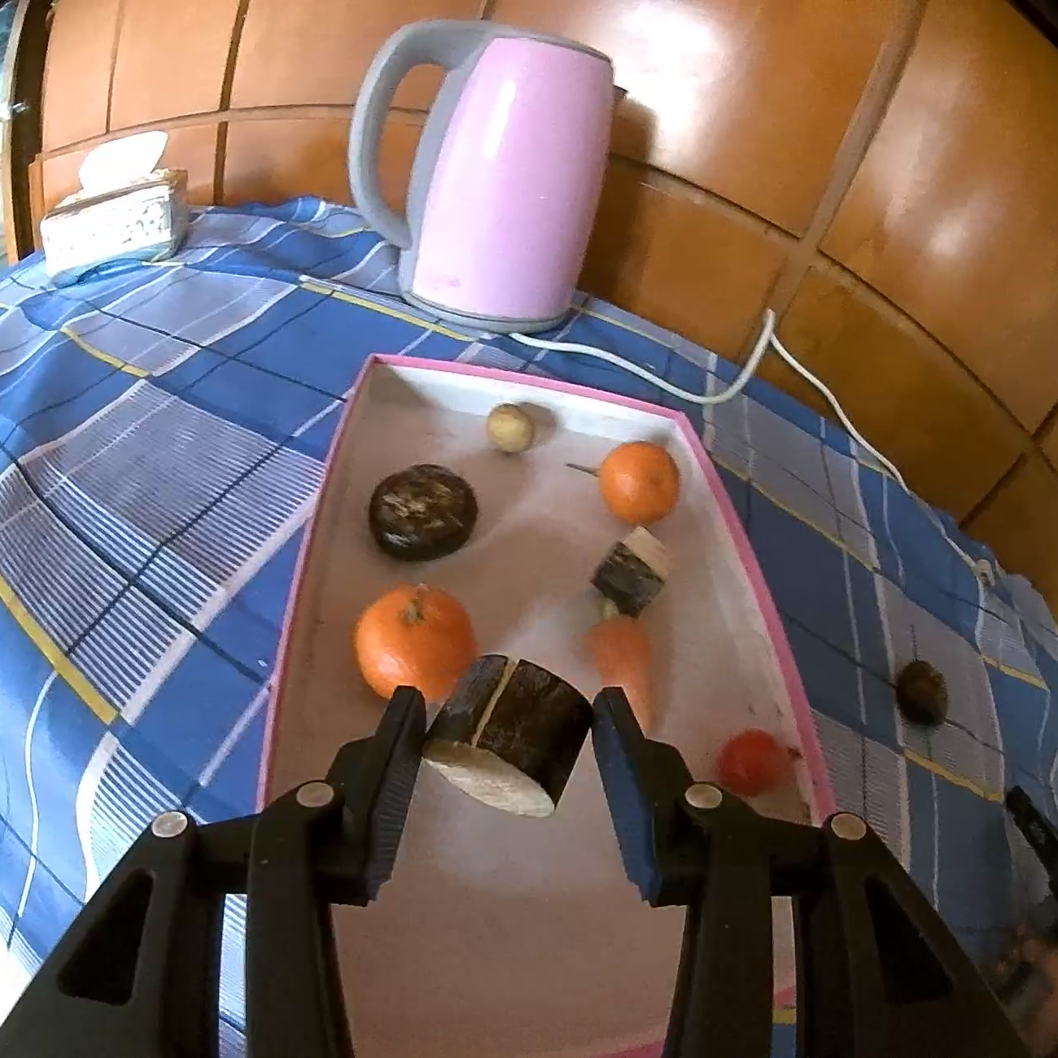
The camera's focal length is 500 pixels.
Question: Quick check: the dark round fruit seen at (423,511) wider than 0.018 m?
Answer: yes

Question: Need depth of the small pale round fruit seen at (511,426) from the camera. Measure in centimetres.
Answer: Close to 24.5 cm.

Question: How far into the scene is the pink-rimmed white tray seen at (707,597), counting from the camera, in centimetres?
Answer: The camera is 22.9 cm from the pink-rimmed white tray seen at (707,597).

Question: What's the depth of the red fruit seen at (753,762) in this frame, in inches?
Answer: Its depth is about 6.2 in.

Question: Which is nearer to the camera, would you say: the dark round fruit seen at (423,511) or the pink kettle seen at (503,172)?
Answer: The dark round fruit is nearer.

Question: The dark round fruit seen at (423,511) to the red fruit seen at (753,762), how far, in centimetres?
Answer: Roughly 15.8 cm.

